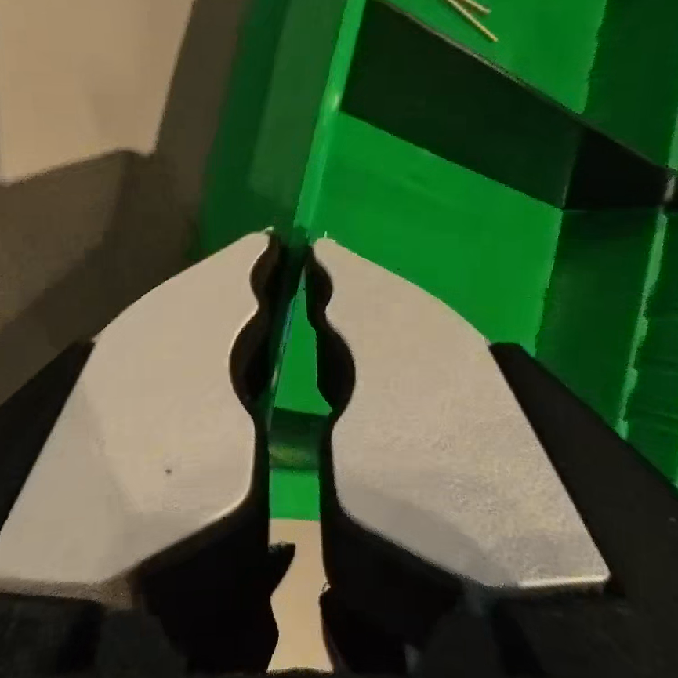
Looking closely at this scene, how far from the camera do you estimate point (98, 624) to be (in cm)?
6.1

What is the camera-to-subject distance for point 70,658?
0.06 meters

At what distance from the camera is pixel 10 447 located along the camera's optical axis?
76mm

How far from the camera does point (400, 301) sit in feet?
0.34

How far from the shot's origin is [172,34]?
0.694ft

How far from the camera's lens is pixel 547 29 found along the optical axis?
11.75 inches

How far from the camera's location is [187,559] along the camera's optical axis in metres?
0.07

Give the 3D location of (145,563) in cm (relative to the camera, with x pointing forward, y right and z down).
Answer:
(6.5, -2.0, 2.2)

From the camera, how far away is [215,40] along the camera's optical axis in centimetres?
22.0

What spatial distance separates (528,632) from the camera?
0.205ft

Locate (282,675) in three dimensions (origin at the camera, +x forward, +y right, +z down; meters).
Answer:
(0.053, -0.005, 0.027)

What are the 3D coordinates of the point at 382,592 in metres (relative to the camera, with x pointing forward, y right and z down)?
(0.073, 0.004, 0.028)
